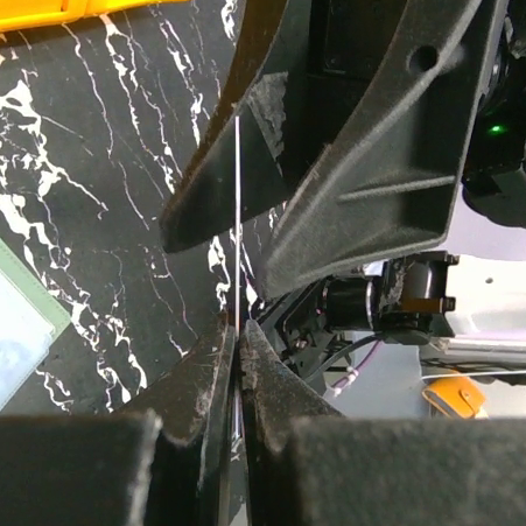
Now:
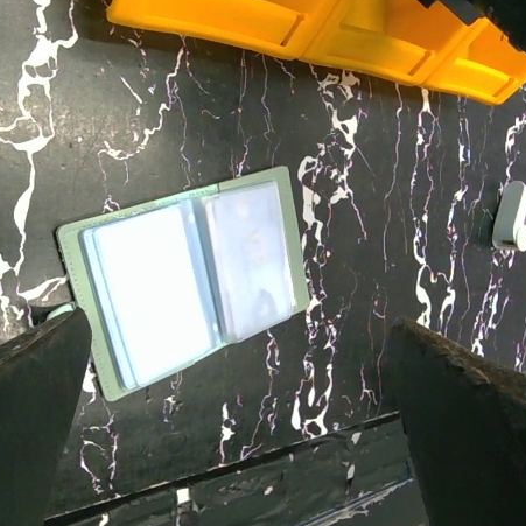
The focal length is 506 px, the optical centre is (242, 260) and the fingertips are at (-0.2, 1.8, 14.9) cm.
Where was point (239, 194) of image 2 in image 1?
out of view
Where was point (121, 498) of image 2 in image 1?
out of view
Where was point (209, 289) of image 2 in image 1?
out of view
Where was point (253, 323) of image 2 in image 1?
[5, 384]
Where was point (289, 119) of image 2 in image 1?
out of view
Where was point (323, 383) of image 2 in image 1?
[133, 376]
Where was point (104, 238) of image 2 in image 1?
out of view
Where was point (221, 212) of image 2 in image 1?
out of view
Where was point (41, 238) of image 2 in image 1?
out of view
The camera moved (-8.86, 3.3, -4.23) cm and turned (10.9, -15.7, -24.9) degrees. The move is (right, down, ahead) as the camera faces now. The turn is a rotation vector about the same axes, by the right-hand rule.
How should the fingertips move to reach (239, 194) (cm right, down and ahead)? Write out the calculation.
Match in image 1: out of view, so can't triangulate
Estimated depth ≈ 31.7 cm
Right of the camera = (x - centre x) · depth / focal length = (239 - 242) · 31.7 / 506 = -0.2 cm
Down from the camera = (y - centre y) · depth / focal length = (194 - 260) · 31.7 / 506 = -4.1 cm
Offset = (right, down, depth) - fingertips = (-0.2, -4.1, 31.7) - (-0.2, 1.8, 14.9) = (0.0, -5.9, 16.8) cm
Between the fingers? no
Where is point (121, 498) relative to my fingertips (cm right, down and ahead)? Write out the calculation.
Match in image 1: out of view, so can't triangulate
Estimated depth ≈ 30.5 cm
Right of the camera ≈ -7.4 cm
Down from the camera ≈ 14.5 cm
Offset = (right, down, depth) - fingertips = (-7.4, 14.5, 30.5) - (-0.2, 1.8, 14.9) = (-7.2, 12.7, 15.6) cm
Between the fingers? no
